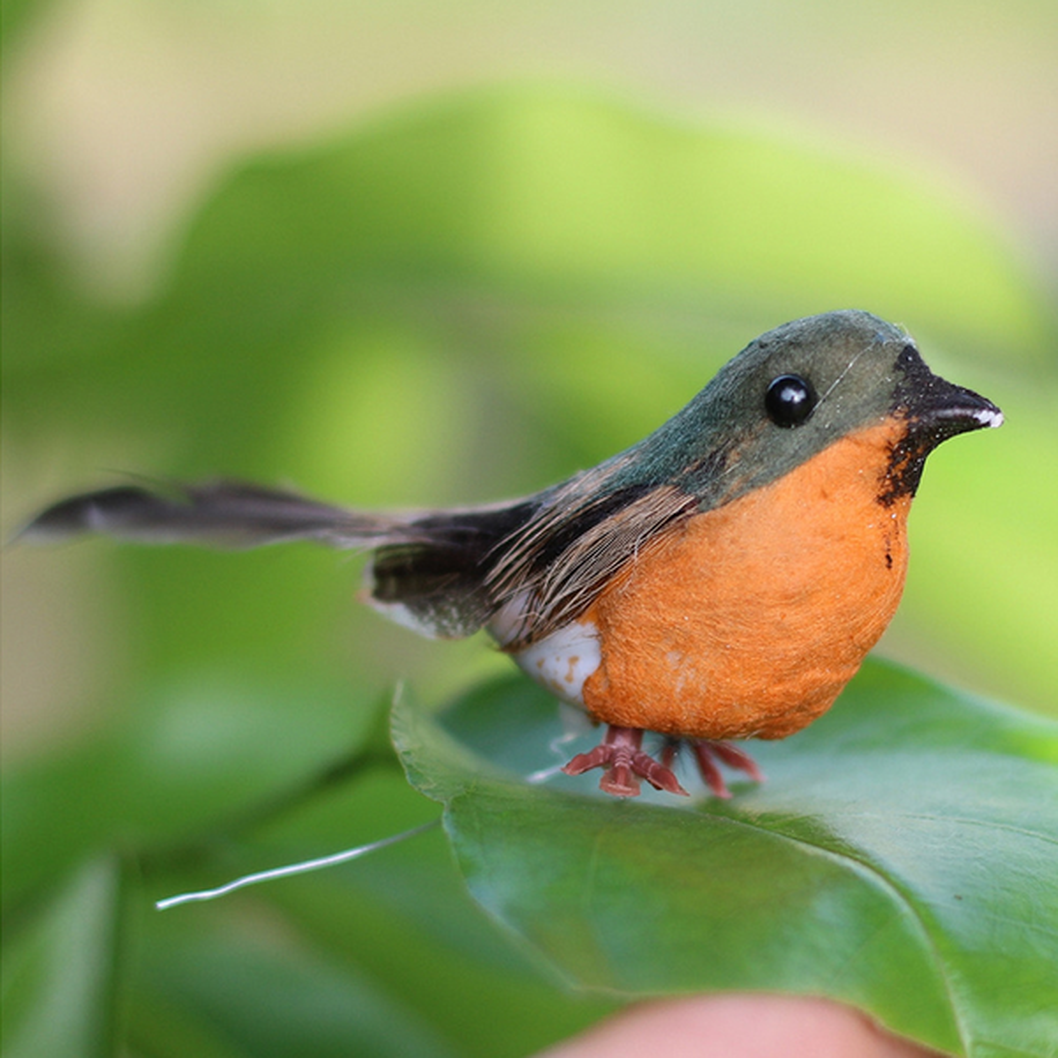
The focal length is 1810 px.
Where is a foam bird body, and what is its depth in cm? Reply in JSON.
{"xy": [653, 551], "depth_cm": 13.0}
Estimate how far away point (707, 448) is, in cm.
12.9
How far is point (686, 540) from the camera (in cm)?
13.0
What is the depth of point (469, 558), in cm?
13.7
